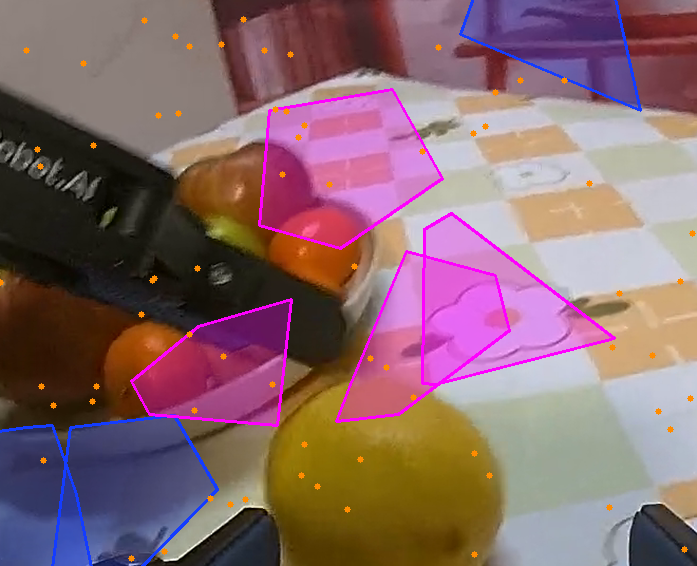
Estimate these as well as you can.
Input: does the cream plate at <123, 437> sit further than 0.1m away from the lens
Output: Yep
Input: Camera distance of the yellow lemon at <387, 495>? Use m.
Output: About 0.164m
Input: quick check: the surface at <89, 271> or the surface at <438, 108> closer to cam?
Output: The surface at <89, 271>
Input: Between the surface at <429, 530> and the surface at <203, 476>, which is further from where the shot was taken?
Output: The surface at <203, 476>
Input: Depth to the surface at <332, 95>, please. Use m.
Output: About 0.671m
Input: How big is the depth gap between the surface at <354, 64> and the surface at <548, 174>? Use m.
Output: About 0.504m
